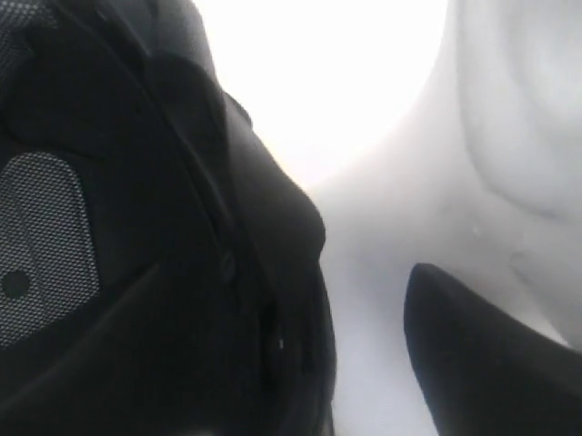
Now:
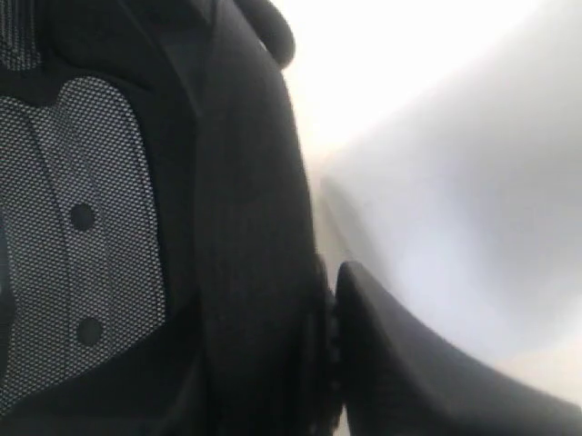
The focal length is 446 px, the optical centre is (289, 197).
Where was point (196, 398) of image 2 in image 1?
on the gripper
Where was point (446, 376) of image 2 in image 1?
on the gripper
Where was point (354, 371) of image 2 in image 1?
on the gripper
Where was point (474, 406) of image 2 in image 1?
on the gripper
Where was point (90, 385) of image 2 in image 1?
on the gripper
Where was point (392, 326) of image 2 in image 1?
on the gripper
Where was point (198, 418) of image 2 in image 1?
on the gripper
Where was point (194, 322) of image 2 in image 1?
on the gripper
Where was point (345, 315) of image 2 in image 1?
on the gripper
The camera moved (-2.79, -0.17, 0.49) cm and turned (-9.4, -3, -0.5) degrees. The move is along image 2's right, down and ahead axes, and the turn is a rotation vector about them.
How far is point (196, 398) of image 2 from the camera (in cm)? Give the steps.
Match in image 1: it moves with the camera, so can't triangulate
Depth by eye ≈ 6.4 cm
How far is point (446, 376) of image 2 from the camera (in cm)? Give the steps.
Match in image 1: it moves with the camera, so can't triangulate
Depth by eye ≈ 6.5 cm
